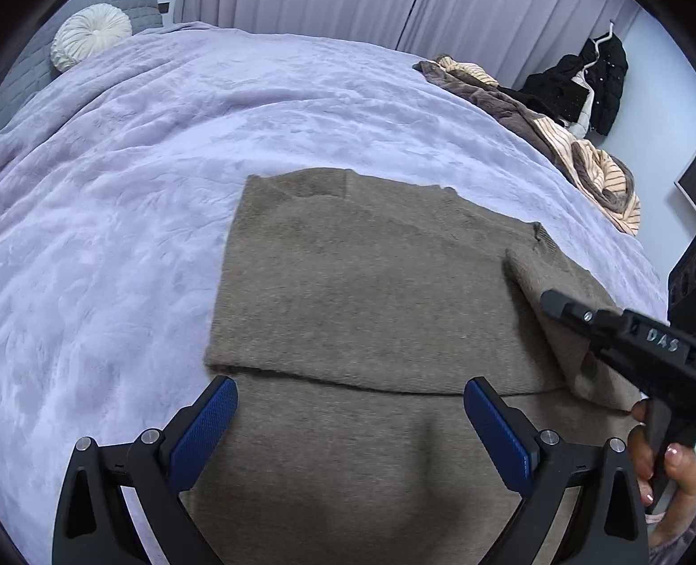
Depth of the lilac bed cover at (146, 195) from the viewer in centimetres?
about 19.0 centimeters
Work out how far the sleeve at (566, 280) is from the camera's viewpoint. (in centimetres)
about 21.9 centimeters
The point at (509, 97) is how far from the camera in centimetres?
about 49.4 centimeters
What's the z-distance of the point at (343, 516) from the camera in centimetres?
about 9.6 centimeters
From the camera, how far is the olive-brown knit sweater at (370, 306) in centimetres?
about 16.9 centimeters
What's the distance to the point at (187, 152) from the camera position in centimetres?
about 23.4 centimeters
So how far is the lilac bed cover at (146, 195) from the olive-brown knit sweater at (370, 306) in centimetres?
about 21.8 centimeters
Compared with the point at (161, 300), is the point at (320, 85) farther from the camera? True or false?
true
